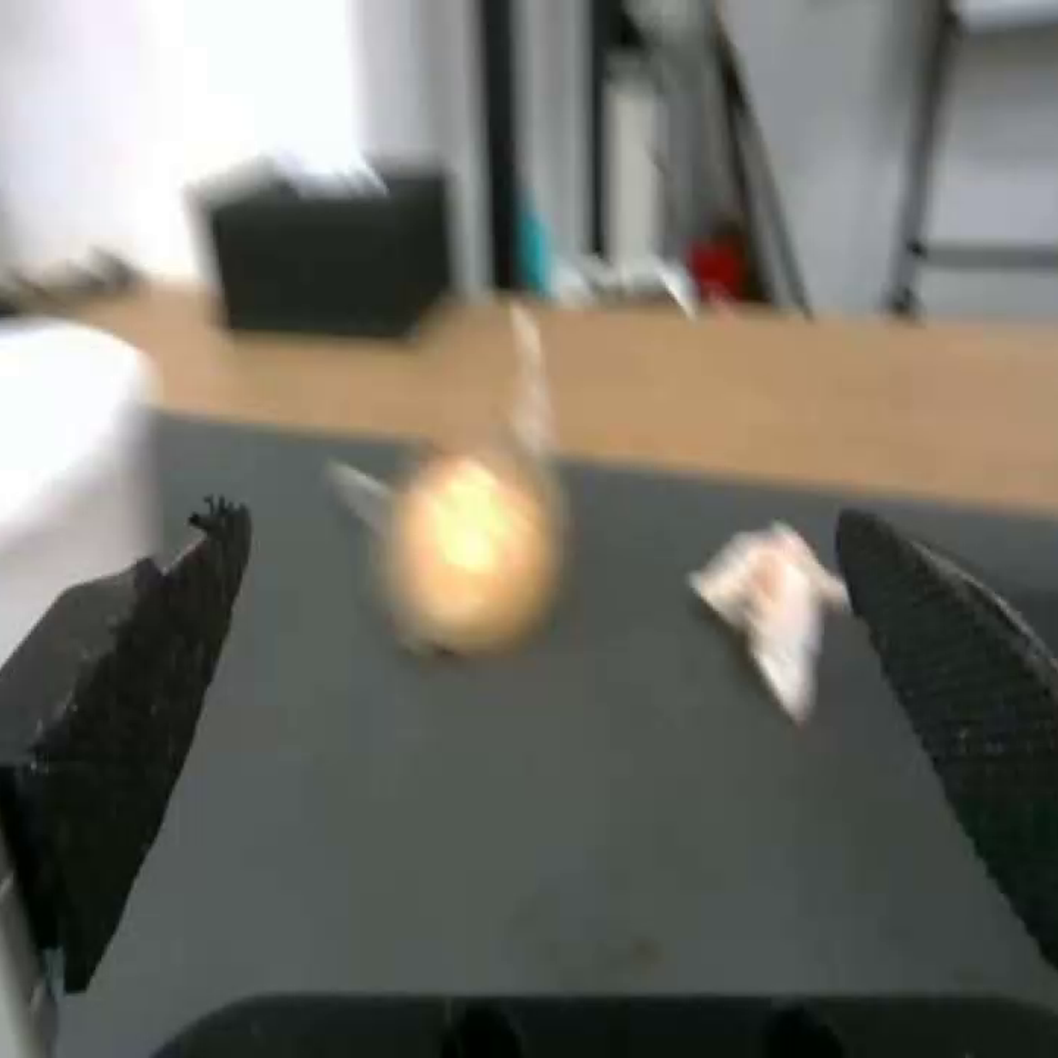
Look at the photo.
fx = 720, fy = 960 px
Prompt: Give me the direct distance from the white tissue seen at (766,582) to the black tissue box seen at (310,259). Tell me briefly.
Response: Close to 453 mm.

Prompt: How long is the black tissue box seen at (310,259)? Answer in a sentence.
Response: I make the black tissue box seen at (310,259) about 207 mm.

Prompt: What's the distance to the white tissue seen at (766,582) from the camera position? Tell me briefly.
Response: Roughly 301 mm from the viewpoint.

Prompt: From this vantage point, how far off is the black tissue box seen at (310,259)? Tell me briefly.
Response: About 612 mm.

